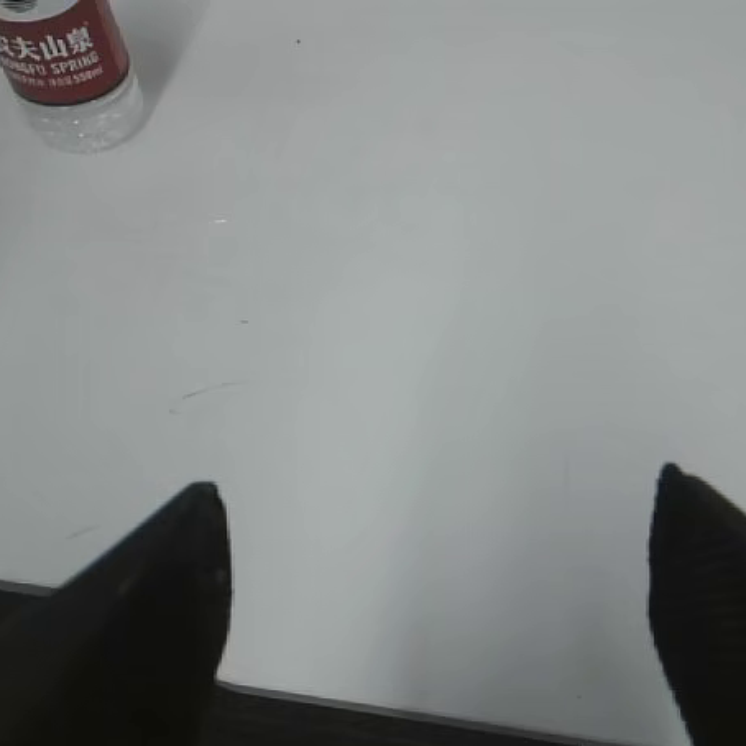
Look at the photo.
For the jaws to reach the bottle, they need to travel 0.18 meters left, 0.05 meters up and 0.33 meters forward.
